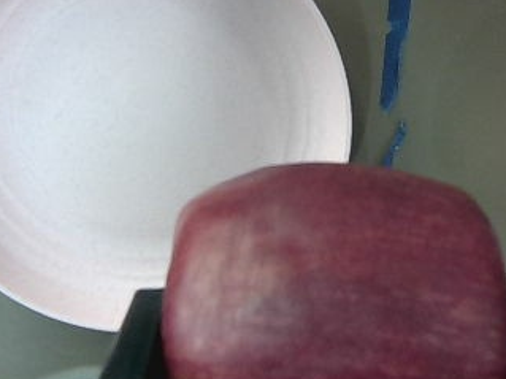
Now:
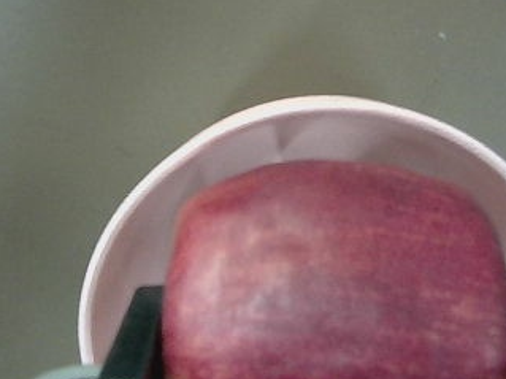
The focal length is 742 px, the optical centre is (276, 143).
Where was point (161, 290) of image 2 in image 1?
on the gripper
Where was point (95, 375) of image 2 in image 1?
on the gripper
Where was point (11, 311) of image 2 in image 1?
hidden
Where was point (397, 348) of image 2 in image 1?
moved
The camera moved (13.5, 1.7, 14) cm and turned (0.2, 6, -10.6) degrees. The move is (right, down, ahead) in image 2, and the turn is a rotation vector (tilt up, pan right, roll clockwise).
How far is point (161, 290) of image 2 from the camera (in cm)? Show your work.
In image 1: it moves with the camera, so can't triangulate
Estimated depth ≈ 14.7 cm
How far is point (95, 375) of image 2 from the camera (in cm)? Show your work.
In image 1: it moves with the camera, so can't triangulate
Estimated depth ≈ 11.8 cm
